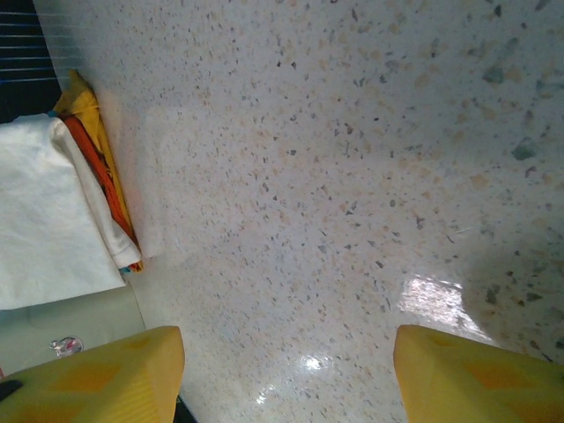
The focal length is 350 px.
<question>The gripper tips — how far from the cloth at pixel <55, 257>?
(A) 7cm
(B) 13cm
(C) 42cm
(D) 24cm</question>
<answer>C</answer>
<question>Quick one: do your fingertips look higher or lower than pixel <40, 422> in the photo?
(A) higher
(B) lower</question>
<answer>A</answer>
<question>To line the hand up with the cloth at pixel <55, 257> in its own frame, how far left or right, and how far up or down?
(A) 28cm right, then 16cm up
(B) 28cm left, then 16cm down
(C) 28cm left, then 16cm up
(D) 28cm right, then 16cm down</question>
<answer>B</answer>
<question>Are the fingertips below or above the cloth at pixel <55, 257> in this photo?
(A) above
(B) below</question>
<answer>B</answer>
